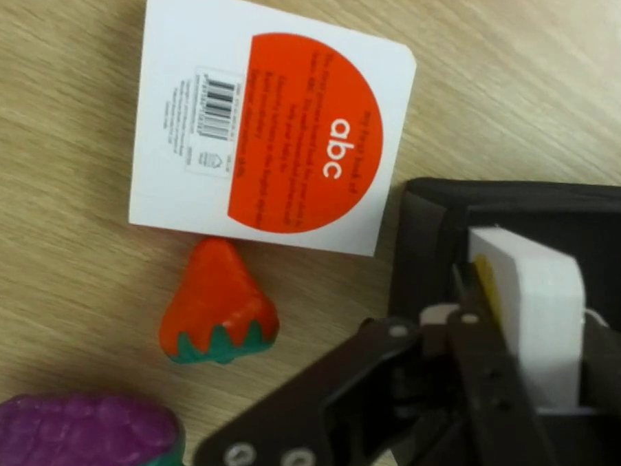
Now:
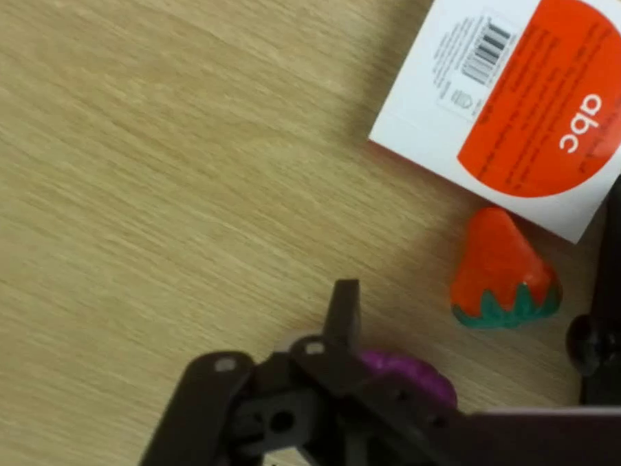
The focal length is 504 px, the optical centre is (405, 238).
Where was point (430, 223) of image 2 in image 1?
[150, 255]
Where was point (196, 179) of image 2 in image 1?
out of view
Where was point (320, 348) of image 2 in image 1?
on the gripper
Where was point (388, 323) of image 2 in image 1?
[114, 360]
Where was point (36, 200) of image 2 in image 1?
out of view
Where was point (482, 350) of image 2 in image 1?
[224, 376]
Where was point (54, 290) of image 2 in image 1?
out of view
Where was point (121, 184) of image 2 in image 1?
out of view
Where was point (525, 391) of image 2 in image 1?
hidden
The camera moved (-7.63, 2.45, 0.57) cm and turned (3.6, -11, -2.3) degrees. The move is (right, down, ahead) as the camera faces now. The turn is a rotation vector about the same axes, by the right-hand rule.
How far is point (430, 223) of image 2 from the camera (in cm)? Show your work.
In image 1: (150, 255)
Lens distortion: small
With the camera's turn undone = (150, 255) rotated by (-3.6, 11, 2.3) degrees = (260, 277)
Parallax in x = 260 - 430 = -170 px
Pixels from centre = 260 - 405 = -145 px
Depth = (focal length × move right - pixels from centre × move ahead) / parallax = (504 × (-7.63) - (-145) × 0.57) / (-170) = (-3845.52 - (-82.65)) / (-170) = -3762.87 / (-170) = 22.1 cm
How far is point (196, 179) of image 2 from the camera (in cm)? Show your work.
In image 1: out of view, so can't triangulate
Estimated depth ≈ 21.2 cm
